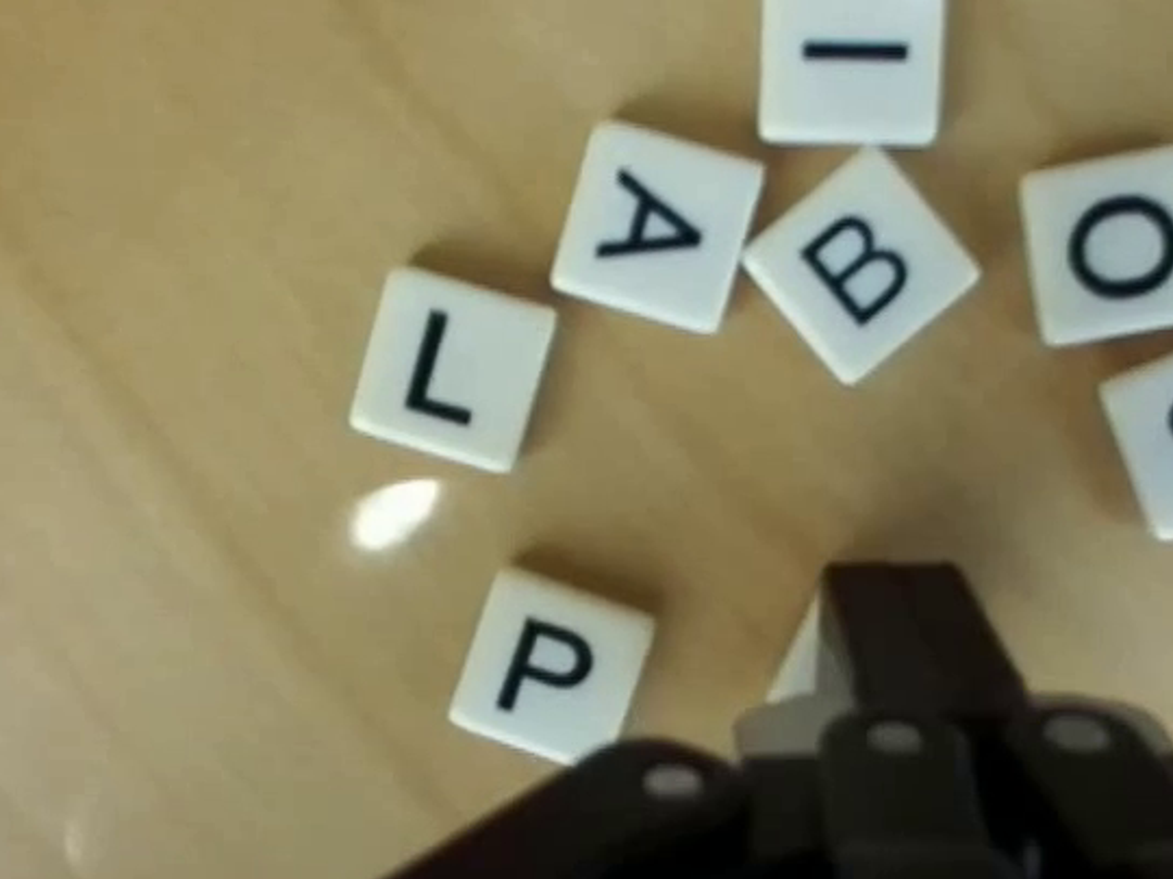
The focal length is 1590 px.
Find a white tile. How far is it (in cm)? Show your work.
Position in the image: (861, 265)
Endpoints: (792, 322), (929, 208)
Size in the image = sqrt((929 - 792)^2 + (322 - 208)^2) = 178 px
Physical size ≈ 1.9 cm
Depth = focal length * physical size / size in the image = 1590 * 1.9 / 178 = 17.0 cm
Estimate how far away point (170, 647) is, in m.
0.182
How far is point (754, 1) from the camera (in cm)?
16.9
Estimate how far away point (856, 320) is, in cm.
16.9
